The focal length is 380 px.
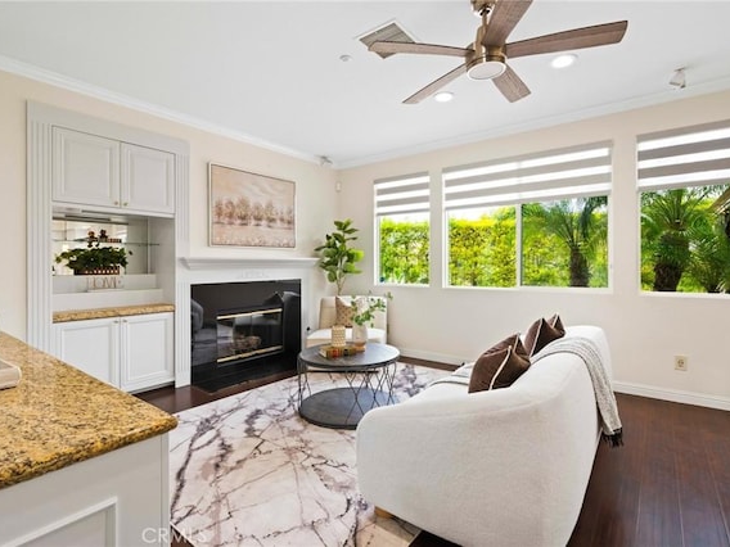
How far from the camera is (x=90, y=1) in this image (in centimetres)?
225

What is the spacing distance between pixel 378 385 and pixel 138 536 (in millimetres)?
2906

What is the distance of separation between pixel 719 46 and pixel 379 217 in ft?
12.0

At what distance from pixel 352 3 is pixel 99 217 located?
3065mm

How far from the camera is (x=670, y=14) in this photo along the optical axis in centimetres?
225

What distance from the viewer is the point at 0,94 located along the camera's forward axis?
2.91 meters

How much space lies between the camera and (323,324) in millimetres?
4974

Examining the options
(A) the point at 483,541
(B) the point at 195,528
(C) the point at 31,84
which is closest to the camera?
(A) the point at 483,541

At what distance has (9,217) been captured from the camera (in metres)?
2.97

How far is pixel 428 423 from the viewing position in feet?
5.08

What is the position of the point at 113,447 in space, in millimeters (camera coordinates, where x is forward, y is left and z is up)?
(833, 536, -372)

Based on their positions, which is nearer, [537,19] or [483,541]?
[483,541]

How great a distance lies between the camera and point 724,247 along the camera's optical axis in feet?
10.6

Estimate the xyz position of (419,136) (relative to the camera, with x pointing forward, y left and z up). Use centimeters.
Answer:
(447, -65, 161)

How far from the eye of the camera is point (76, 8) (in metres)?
2.31

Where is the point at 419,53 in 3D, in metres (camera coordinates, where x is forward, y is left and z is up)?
(2.07, -0.30, 1.20)

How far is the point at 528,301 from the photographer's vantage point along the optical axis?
405cm

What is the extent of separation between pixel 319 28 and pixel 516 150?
2562 mm

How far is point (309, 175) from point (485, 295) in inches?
111

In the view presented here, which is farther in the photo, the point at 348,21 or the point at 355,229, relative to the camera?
the point at 355,229

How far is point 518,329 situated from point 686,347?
142 centimetres

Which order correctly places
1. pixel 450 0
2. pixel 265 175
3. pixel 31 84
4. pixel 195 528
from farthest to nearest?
pixel 265 175 → pixel 31 84 → pixel 450 0 → pixel 195 528

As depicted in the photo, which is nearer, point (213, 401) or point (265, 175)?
point (213, 401)
